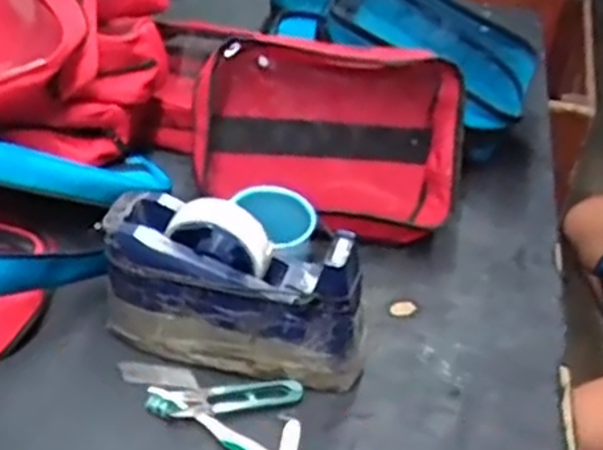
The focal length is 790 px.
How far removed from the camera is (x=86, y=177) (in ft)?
2.220

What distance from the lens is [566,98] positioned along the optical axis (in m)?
1.339

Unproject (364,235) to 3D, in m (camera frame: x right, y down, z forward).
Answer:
(0.060, 0.010, 0.758)

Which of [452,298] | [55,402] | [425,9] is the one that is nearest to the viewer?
[55,402]

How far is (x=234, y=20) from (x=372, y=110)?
0.639 m

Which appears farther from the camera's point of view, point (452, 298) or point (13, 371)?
point (452, 298)

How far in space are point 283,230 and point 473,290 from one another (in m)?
0.189

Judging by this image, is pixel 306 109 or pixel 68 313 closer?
pixel 68 313

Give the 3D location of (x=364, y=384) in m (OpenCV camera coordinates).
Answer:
(0.050, 0.125, 0.626)

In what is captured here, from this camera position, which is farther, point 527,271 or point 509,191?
point 509,191

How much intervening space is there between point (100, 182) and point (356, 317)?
0.252 m

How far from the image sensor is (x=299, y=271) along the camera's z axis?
0.620 meters

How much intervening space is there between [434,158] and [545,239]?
0.140m

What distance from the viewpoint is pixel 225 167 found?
0.745 meters

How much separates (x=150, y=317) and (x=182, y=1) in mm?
805

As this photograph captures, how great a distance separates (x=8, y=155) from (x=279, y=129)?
0.245 meters

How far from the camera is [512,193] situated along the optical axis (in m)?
0.875

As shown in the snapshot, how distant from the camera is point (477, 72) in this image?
93.8cm

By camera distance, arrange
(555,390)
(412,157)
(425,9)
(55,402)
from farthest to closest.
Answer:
(425,9)
(412,157)
(555,390)
(55,402)

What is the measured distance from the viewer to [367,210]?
77.2 centimetres

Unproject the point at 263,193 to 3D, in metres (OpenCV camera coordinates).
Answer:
(-0.032, -0.027, 0.676)

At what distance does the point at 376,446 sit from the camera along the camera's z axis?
59.8cm

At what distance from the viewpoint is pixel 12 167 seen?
652 millimetres
